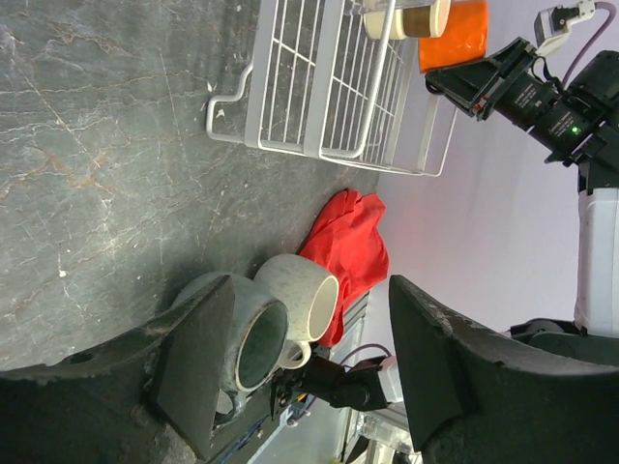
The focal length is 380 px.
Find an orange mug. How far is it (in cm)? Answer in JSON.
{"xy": [462, 43], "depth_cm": 48.9}
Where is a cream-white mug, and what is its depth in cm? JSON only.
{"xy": [300, 282], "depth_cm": 40.2}
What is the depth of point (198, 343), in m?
0.101
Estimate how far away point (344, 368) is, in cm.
61.2
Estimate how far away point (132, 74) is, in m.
0.249
